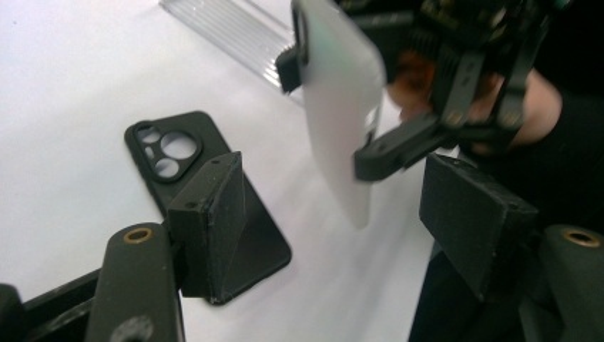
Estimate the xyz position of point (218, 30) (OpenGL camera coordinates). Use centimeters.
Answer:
(-10.2, 17.2, -37.6)

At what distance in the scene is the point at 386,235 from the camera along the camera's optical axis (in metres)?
0.315

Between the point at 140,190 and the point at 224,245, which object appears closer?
the point at 224,245

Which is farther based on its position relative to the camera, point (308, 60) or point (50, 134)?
point (50, 134)

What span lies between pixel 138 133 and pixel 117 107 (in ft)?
0.126

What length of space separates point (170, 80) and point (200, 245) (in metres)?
0.285

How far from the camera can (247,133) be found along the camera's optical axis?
314mm

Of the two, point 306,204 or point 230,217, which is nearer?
point 230,217

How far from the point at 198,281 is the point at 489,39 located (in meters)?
0.178

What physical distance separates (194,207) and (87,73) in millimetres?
286

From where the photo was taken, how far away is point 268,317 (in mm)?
231

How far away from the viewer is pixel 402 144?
14.0 cm

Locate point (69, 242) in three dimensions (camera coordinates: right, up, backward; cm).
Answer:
(-15.7, -4.8, -20.7)

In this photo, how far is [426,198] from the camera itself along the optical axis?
10.1 cm

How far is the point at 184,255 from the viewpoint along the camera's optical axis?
0.239 feet

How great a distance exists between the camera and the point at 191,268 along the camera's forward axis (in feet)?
0.244

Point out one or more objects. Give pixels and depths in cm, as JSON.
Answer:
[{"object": "white table sheet", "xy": [64, 107], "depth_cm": 25.5}]

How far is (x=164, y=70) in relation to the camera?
0.315m
